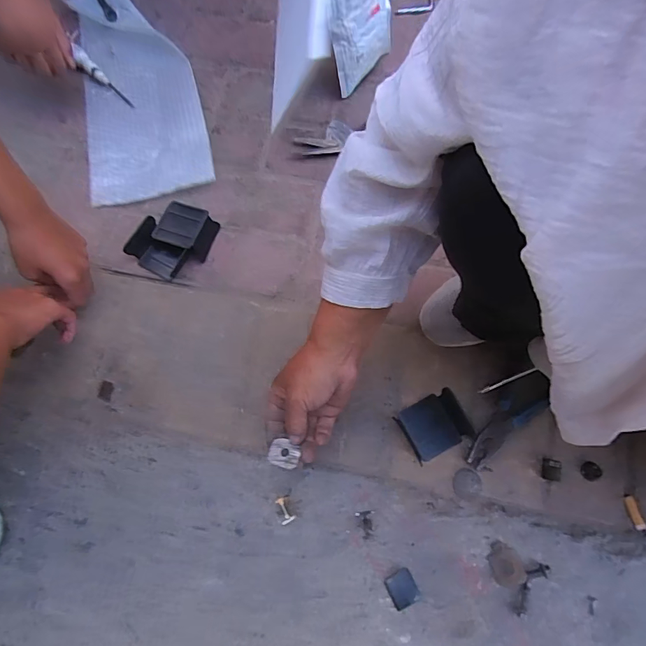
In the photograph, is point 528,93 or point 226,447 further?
point 226,447

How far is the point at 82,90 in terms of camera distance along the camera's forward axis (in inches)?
27.71

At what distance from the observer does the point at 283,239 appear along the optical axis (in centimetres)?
62.5

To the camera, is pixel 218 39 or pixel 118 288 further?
pixel 218 39

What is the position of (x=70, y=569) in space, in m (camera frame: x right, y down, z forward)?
(-0.302, 0.295, 0.496)

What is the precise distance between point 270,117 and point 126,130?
237mm

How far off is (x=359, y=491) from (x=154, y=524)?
0.832 ft

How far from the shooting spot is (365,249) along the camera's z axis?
35.9 centimetres

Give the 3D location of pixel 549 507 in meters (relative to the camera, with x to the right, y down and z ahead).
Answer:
(0.285, 0.231, 0.521)

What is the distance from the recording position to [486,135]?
185 millimetres

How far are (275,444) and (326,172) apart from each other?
1.402ft

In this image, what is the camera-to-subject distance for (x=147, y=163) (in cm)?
66.5

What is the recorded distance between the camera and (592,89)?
15.3 centimetres

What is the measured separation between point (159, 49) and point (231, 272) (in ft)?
1.384

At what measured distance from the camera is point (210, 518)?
51.1 cm

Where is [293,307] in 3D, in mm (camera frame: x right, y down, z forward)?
(-42, -22, 597)

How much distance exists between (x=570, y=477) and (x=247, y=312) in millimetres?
477

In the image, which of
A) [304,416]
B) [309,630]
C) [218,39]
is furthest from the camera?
[218,39]

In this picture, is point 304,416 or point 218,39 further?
point 218,39

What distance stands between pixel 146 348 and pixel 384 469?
36.4 centimetres

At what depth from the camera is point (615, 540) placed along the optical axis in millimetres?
508

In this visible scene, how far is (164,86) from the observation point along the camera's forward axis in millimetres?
692

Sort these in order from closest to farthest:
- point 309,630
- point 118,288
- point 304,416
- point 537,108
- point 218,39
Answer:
point 537,108 → point 304,416 → point 309,630 → point 118,288 → point 218,39
